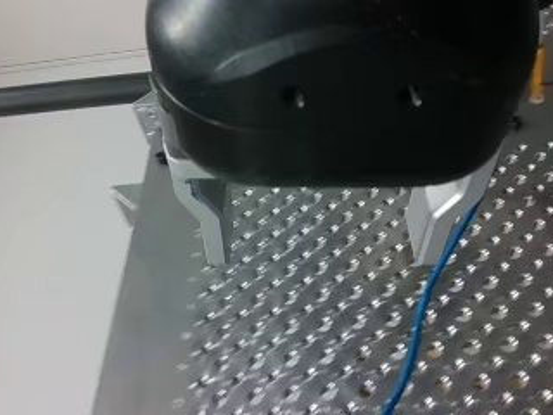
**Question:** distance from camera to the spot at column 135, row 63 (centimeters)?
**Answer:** About 173.0 cm

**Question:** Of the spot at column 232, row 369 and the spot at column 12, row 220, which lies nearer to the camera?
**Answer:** The spot at column 232, row 369

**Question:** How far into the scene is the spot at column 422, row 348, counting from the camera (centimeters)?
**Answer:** About 29.4 cm

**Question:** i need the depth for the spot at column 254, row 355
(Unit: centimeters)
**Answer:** About 30.4 cm

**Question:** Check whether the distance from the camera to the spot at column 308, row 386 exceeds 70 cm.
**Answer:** No

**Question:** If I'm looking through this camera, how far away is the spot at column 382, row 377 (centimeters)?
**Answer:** About 28.6 cm

